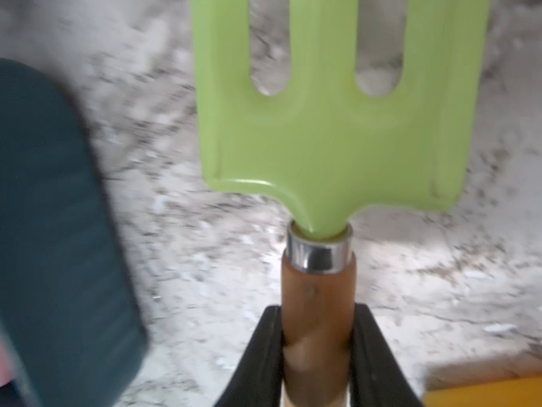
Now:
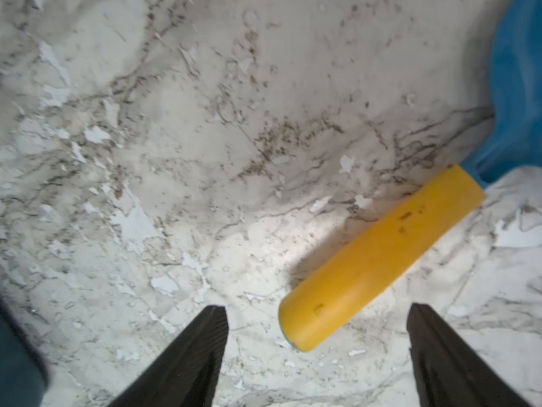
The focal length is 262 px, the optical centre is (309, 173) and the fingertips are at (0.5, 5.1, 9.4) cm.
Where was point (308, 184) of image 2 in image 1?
[494, 306]
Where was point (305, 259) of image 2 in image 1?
[453, 366]
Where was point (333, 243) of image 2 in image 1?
[494, 365]
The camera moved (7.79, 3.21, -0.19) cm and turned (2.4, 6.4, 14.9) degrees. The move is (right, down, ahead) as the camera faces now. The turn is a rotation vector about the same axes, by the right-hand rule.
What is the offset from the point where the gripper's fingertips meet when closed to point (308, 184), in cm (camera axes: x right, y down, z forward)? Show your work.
Match in image 1: (494, 306)
Lens distortion: small
Corrected for the turn = (494, 306) rotated by (-2.4, -6.4, -14.9) degrees = (483, 263)
Disparity in x = 483 - 308 = 175 px
Pixels from centre = 483 - 309 = 174 px
Depth = (focal length * move right - pixels from centre * move ahead) / disparity = (262 * 7.79 - 174 * (-0.19)) / 175 = (2040.98 - (-33.06)) / 175 = 2074.04 / 175 = 11.9 cm
Right of the camera = (x - centre x) * depth / focal length = (308 - 309) * 11.9 / 262 = 0.0 cm
Down from the camera = (y - centre y) * depth / focal length = (184 - 173) * 11.9 / 262 = 0.5 cm
From the fingertips = (right, down, depth) - fingertips = (0.0, 0.5, 11.9) - (0.5, 5.1, 9.4) = (-0.5, -4.6, 2.5) cm
If I closed now, would that point be between the fingertips? no
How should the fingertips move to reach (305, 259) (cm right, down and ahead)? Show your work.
Match in image 1: (453, 366)
Lens distortion: small
Corrected for the turn = (453, 366) rotated by (-2.4, -6.4, -14.9) degrees = (464, 332)
Disparity in x = 464 - 305 = 159 px
Pixels from centre = 464 - 309 = 155 px
Depth = (focal length * move right - pixels from centre * move ahead) / disparity = (262 * 7.79 - 155 * (-0.19)) / 159 = (2040.98 - (-29.45)) / 159 = 2070.43 / 159 = 13.0 cm
Right of the camera ≈ -0.2 cm
Down from the camera ≈ 4.0 cm
From the fingertips = (right, down, depth) - fingertips = (-0.2, 4.0, 13.0) - (0.5, 5.1, 9.4) = (-0.7, -1.1, 3.6) cm
If I closed now, would that point be between the fingertips? no
